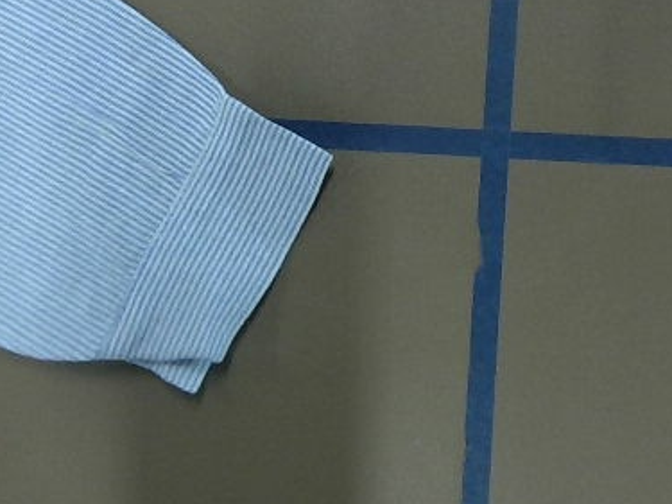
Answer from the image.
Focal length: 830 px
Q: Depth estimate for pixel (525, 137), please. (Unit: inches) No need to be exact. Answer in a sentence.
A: The camera sees pixel (525, 137) at a depth of 11 in.
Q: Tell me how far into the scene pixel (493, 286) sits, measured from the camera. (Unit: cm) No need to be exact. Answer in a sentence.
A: Pixel (493, 286) appears at a camera distance of 30 cm.
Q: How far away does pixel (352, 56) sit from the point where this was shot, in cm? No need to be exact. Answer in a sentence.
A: Along the camera's viewing axis, pixel (352, 56) is 30 cm out.
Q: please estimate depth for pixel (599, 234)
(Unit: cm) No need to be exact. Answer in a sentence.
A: Pixel (599, 234) appears at a camera distance of 29 cm.
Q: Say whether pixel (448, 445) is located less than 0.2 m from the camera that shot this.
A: no
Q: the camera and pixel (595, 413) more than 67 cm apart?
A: no
